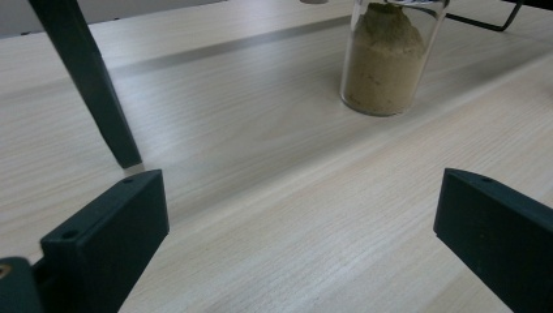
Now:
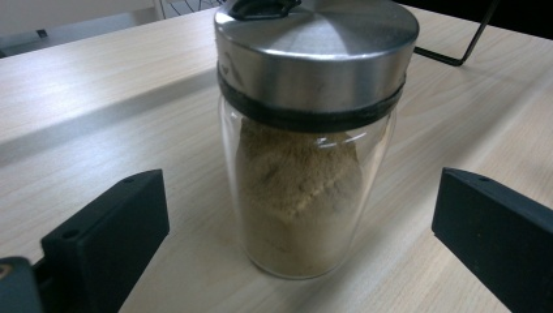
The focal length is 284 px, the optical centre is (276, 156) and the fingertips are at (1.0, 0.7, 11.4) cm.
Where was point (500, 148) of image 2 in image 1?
[524, 76]
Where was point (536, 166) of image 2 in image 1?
[549, 85]
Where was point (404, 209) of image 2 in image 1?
[447, 97]
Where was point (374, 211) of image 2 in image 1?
[425, 97]
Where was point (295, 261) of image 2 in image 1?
[382, 94]
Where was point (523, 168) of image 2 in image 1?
[539, 86]
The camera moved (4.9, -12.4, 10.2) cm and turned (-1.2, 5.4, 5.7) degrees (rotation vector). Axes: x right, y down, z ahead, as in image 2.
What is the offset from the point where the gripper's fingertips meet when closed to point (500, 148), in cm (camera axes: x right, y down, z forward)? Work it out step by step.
Match in image 1: (524, 76)
Lens distortion: small
With the camera's turn undone = (524, 76) rotated by (1.2, -5.4, -5.7) degrees = (473, 54)
Parallax in y = 54 - 148 = -94 px
Pixels from centre = 54 - 156 = -102 px
Depth = (focal length * move down - pixels from centre * move ahead) / parallax = (284 * (-12.4) - (-102) * 10.2) / (-94) = (-3521.6 - (-1040.4)) / (-94) = -2481.2 / (-94) = 26.4 cm
Right of the camera: about 21.0 cm
Down from the camera: about -0.8 cm
Offset = (right, down, depth) - fingertips = (21.0, -0.8, 26.4) - (1.0, 0.7, 11.4) = (20.0, -1.5, 15.0) cm
Would closing now pinch that exact spot? no
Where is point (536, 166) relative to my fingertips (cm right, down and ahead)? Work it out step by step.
Match in image 1: (549, 85)
Lens distortion: small
With the camera's turn undone = (549, 85) rotated by (1.2, -5.4, -5.7) degrees = (495, 61)
Parallax in y = 61 - 166 = -105 px
Pixels from centre = 61 - 156 = -95 px
Depth = (focal length * move down - pixels from centre * move ahead) / parallax = (284 * (-12.4) - (-95) * 10.2) / (-105) = (-3521.6 - (-969)) / (-105) = -2552.6 / (-105) = 24.3 cm
Right of the camera: about 22.5 cm
Down from the camera: about 0.8 cm
Offset = (right, down, depth) - fingertips = (22.5, 0.8, 24.3) - (1.0, 0.7, 11.4) = (21.5, 0.1, 12.9) cm
Would closing now pinch that exact spot? no
